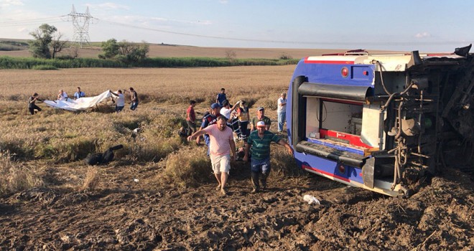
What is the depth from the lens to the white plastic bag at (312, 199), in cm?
614.8
